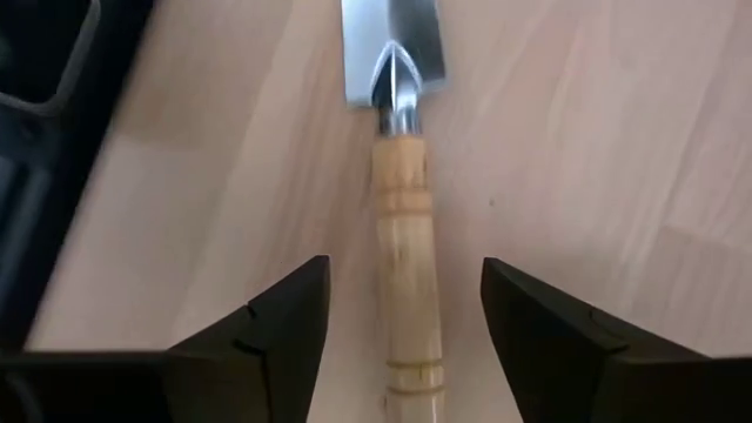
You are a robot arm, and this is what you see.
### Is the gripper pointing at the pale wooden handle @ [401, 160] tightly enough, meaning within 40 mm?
Yes

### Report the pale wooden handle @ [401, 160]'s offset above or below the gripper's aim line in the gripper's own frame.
3.0 cm up

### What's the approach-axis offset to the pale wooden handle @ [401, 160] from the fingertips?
About 1.5 cm

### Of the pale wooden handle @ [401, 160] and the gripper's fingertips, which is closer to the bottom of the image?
The gripper's fingertips

